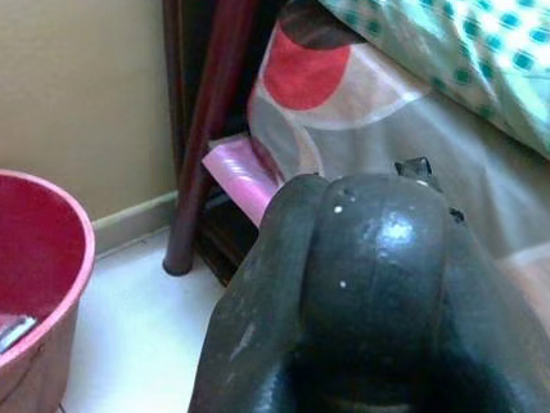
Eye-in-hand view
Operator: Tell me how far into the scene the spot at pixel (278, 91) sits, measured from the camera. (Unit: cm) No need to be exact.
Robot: Maybe 60cm.
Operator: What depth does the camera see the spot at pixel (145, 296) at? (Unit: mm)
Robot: The camera is 862mm from the spot at pixel (145, 296).
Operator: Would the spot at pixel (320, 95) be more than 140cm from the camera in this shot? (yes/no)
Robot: No
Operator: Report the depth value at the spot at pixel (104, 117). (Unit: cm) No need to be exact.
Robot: The camera is 71cm from the spot at pixel (104, 117).
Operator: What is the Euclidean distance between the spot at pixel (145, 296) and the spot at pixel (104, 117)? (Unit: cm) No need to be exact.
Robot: Around 30cm, point to point.
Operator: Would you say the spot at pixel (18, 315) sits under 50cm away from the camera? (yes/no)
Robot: No
